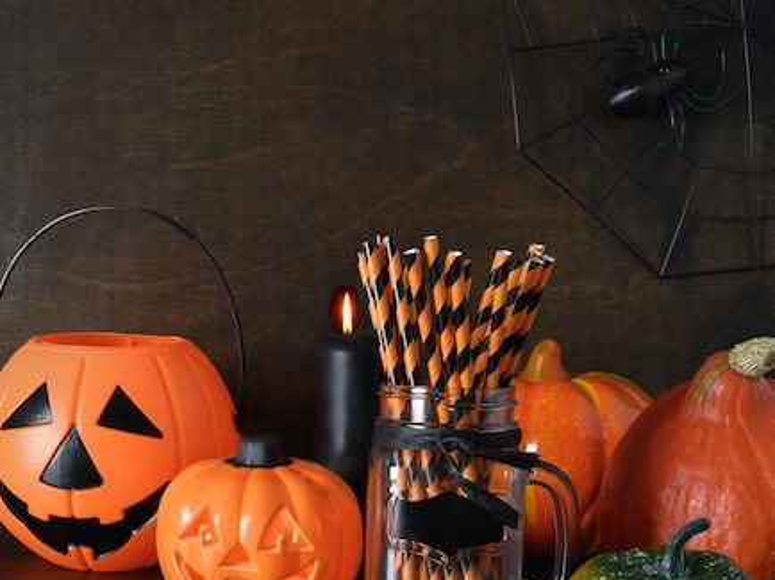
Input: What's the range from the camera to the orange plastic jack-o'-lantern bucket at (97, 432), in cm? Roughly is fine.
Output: Approx. 105 centimeters.
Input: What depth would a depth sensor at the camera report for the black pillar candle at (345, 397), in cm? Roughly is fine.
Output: Approx. 108 centimeters.
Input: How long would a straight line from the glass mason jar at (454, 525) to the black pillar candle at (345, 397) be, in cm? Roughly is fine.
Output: Approx. 17 centimeters.
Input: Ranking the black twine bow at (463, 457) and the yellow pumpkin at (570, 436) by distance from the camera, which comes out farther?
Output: The yellow pumpkin.
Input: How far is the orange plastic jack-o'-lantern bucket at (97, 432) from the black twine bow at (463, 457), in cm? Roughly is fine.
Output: Approx. 23 centimeters.
